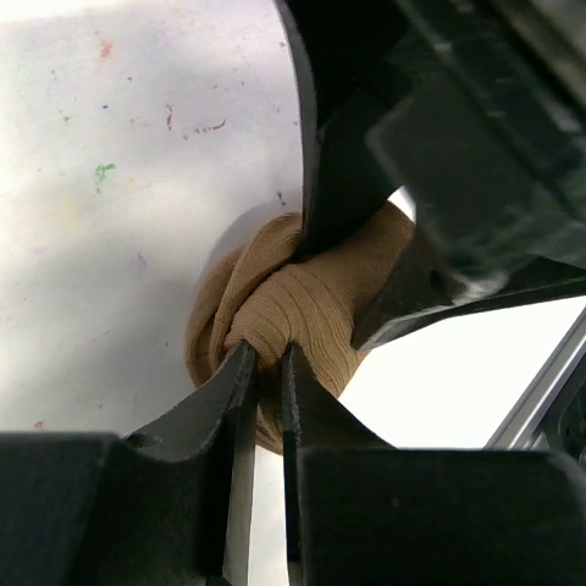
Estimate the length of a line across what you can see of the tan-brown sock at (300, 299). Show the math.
Real span ≈ 5.4 cm
Endpoints: (244, 246), (362, 358)
Apparent span = √((362 - 244)² + (358 - 246)²) = 163 px
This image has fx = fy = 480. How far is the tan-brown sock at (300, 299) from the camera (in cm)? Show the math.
Distance from the camera = focal length · real span / apparent span = 480 · 5.4 / 163 = 15.9 cm
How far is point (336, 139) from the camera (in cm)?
12.2
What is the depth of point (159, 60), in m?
0.162
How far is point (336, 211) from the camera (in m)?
0.152
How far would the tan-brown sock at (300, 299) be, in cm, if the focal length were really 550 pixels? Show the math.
Distance from the camera = focal length · real span / apparent span = 550 · 5.4 / 163 = 18.2 cm
